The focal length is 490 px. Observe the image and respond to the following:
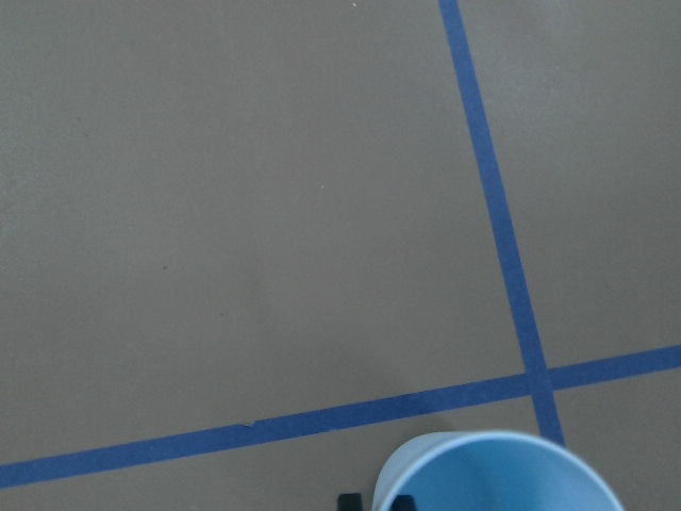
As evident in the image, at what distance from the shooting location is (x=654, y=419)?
228 mm

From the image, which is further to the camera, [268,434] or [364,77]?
[364,77]

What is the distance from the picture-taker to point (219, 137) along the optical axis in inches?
10.05

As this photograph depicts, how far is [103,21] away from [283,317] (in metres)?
0.19

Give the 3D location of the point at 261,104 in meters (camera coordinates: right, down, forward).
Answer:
(-0.042, -0.080, 0.259)

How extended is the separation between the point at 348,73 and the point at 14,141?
0.18 meters

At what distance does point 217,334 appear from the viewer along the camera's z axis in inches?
9.29

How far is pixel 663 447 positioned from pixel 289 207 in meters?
0.21

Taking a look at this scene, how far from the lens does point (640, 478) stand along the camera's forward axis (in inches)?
8.78

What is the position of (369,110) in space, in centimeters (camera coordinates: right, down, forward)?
(1.5, -7.7, 25.8)

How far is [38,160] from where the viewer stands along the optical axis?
0.25 meters

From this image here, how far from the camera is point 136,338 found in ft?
0.77

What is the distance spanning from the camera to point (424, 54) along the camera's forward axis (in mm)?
265

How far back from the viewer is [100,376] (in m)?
0.23

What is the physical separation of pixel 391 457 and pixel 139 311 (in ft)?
0.45

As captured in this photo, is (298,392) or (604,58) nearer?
(298,392)

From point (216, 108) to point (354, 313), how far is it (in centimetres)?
12.9

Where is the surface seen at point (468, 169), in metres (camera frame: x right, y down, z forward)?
(0.065, -0.045, 0.252)

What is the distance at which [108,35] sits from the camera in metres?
0.27

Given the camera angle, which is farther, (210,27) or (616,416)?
(210,27)

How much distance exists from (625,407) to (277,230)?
18.5cm
